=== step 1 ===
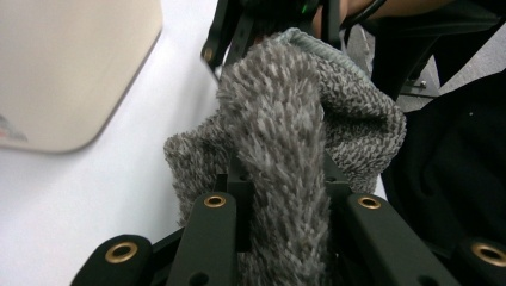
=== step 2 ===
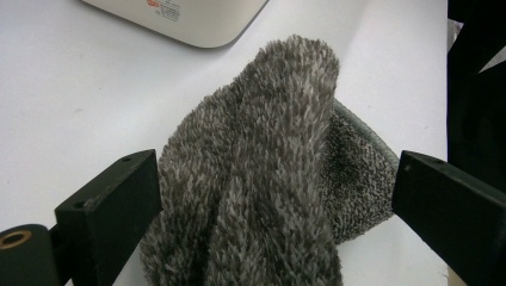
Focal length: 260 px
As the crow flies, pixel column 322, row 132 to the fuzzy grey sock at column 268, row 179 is 2.7 centimetres.
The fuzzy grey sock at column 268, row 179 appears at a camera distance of 9.0 centimetres.
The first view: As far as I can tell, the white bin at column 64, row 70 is 19.3 centimetres from the camera.
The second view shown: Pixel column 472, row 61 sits 46.5 centimetres from the camera.
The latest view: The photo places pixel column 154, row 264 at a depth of 10.2 centimetres.
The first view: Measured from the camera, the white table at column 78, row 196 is 21.8 centimetres away.
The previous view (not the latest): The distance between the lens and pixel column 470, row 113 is 33.6 centimetres.
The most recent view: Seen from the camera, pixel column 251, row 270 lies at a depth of 8.1 centimetres.
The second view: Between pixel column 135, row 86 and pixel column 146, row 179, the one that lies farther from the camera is pixel column 135, row 86.
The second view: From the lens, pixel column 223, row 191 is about 11.3 centimetres away.
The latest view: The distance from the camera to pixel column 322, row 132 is 9.7 centimetres.
